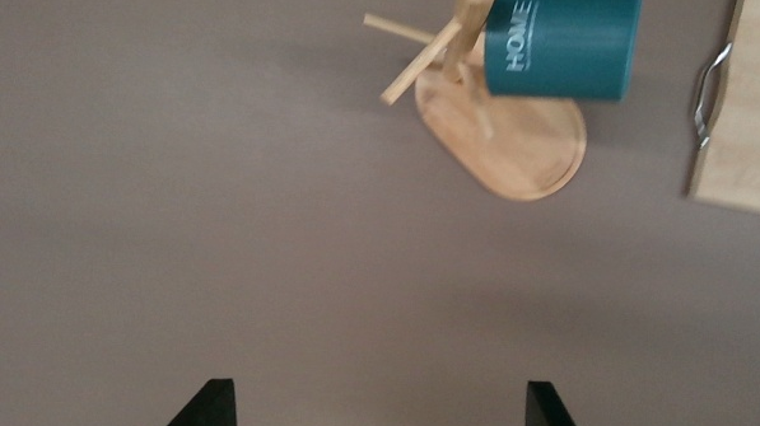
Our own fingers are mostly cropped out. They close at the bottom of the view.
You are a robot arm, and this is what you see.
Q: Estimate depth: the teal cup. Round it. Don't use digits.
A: thirty-three centimetres
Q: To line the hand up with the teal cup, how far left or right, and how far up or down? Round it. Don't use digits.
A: right eleven centimetres, then up seventeen centimetres
